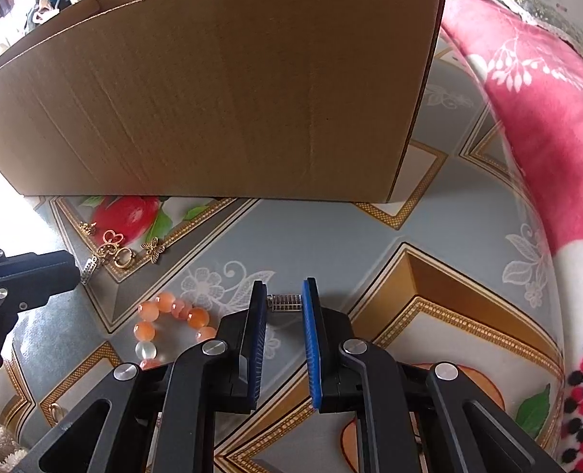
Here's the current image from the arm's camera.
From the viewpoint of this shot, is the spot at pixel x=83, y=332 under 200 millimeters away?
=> Yep.
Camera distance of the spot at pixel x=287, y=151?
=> About 122 millimeters.
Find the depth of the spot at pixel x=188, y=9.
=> About 66 millimeters.
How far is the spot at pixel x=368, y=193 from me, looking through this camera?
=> About 142 millimeters.
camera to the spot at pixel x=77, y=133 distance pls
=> About 114 millimeters.
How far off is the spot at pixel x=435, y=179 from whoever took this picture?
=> About 151 millimeters.
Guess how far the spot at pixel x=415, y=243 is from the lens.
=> About 133 millimeters.
